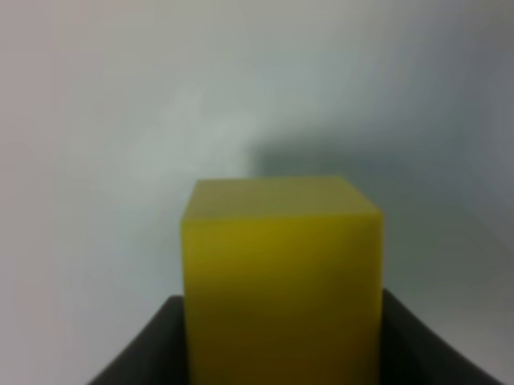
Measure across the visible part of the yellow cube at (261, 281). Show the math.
Real size ≈ 4.2 cm
Edge pixels: (184, 281), (381, 281)
Apparent size = 381 - 184 = 197 px
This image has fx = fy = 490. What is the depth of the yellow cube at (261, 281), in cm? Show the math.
Depth = focal length × real size / apparent size = 490 × 4.2 / 197 = 10.4 cm
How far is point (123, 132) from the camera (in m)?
0.186
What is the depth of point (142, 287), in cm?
19.6
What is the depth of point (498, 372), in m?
0.188
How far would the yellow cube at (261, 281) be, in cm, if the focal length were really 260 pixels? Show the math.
Depth = focal length × real size / apparent size = 260 × 4.2 / 197 = 5.5 cm
